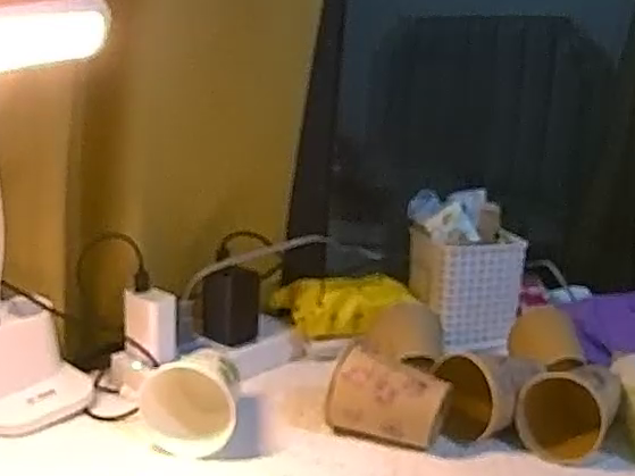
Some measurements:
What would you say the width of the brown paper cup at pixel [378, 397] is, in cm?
6.1 cm.
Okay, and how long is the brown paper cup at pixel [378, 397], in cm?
9.0 cm.
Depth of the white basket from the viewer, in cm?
70.0 cm.
